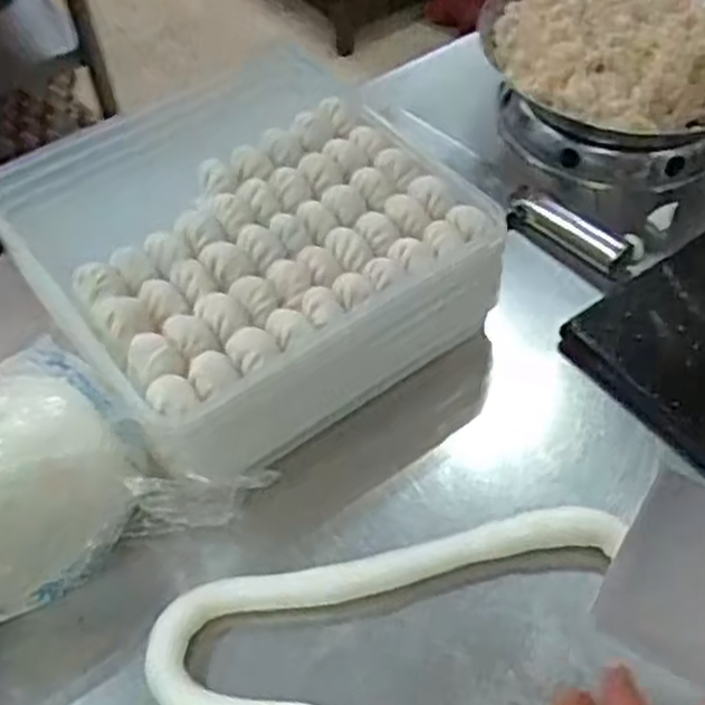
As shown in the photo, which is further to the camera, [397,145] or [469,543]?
[397,145]

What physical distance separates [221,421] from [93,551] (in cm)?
11.9

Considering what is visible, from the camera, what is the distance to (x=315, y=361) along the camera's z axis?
0.603 meters

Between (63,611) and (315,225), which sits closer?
(63,611)

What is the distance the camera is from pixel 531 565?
23.09 inches

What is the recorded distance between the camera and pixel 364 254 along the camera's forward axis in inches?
25.27

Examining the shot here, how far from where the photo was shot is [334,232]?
65.7 centimetres

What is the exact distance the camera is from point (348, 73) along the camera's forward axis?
105.50 inches

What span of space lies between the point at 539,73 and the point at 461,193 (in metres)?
0.190

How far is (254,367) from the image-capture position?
575mm

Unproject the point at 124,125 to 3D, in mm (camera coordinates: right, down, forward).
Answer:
(-183, -183, 718)

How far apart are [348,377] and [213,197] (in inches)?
6.90

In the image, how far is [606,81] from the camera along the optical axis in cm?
78.8

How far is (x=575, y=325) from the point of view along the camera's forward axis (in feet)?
2.279

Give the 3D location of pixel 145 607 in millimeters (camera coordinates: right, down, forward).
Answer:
(-148, 183, 629)

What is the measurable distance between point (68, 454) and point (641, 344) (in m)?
0.434

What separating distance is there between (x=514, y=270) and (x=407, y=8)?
169.0 cm

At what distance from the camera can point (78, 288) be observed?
0.635m

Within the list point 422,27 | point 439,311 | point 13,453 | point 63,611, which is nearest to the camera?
point 13,453

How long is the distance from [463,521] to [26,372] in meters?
0.321

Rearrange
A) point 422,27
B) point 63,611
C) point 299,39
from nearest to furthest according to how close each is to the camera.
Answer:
point 63,611, point 422,27, point 299,39

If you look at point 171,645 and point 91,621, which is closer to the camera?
point 171,645

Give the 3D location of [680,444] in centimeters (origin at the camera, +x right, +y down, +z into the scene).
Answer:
(24.3, 6.8, 62.9)
